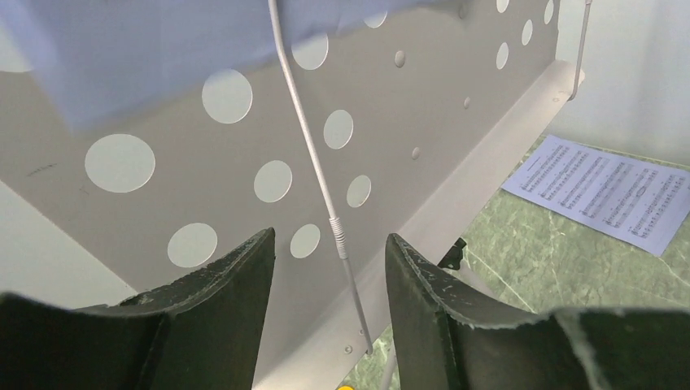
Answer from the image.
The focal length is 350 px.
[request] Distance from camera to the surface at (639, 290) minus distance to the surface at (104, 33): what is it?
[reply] Around 463 millimeters deeper.
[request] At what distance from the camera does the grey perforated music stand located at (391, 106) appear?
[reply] Approximately 194 millimeters.
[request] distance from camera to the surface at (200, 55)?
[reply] Roughly 123 millimeters.
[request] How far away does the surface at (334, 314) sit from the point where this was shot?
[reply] Looks like 217 millimeters.
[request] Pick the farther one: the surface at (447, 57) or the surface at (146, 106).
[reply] It would be the surface at (447, 57).
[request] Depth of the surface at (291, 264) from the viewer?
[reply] 187 millimeters.
